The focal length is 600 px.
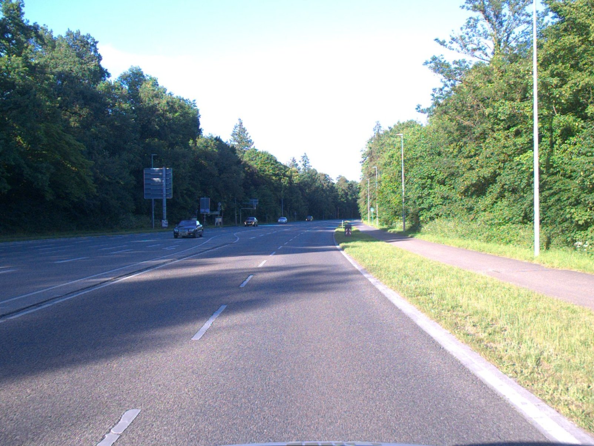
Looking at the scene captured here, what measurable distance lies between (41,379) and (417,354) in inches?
162

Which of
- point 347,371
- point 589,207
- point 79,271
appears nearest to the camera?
point 347,371

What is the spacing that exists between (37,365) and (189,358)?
63.2 inches

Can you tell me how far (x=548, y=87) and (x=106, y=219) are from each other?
155 ft

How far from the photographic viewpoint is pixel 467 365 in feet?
21.9

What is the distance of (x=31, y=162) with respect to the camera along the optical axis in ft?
148

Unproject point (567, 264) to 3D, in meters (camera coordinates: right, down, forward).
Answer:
(7.91, 1.16, 17.46)

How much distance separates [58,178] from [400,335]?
45.2m

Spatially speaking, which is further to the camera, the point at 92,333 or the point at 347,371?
the point at 92,333

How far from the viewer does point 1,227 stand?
44832 millimetres

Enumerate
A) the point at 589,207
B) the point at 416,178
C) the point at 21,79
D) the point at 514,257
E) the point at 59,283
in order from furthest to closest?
the point at 416,178, the point at 21,79, the point at 514,257, the point at 589,207, the point at 59,283

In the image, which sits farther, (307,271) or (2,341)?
(307,271)

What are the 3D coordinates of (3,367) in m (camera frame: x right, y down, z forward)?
(-3.08, 1.44, 6.34)

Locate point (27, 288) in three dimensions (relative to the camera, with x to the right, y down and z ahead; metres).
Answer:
(-6.07, 1.40, 13.58)

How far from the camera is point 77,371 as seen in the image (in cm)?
623

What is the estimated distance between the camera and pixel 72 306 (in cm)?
1071

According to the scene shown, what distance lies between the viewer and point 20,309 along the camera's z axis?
33.9ft

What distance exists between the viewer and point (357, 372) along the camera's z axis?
246 inches

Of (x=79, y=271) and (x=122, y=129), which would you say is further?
(x=122, y=129)

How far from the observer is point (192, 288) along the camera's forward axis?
537 inches

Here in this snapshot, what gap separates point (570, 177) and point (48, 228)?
41.1 m

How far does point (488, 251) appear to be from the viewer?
25.1 m

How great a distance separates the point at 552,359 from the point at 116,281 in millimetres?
10911
